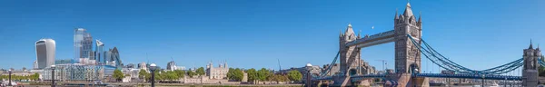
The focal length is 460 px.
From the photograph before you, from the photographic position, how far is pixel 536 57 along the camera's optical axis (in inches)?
2199

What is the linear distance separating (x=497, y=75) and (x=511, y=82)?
13.5 m

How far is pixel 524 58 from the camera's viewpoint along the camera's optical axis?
186 ft

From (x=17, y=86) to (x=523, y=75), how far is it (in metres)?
67.4

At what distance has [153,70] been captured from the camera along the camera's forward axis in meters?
26.5

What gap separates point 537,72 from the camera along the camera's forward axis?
2232 inches

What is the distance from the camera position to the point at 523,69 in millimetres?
58062

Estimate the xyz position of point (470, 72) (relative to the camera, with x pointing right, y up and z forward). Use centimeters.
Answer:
(3153, -471, 7394)

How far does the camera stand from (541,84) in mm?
77938

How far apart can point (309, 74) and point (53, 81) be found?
25.6 metres

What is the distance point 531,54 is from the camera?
5528 centimetres

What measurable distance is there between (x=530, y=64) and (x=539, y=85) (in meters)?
19.9

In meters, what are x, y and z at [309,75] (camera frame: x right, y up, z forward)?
(2.30, -2.02, 28.98)

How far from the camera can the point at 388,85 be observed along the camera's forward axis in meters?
25.5

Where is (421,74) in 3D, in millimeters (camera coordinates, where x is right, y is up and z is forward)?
(25518, -5352, 79125)

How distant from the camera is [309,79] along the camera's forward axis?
2845 centimetres
